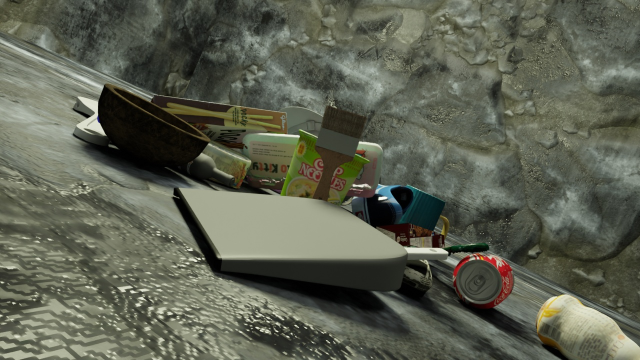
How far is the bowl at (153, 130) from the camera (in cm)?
50.1
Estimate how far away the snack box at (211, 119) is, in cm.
66.6
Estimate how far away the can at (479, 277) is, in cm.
56.9
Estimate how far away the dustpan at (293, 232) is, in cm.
40.3
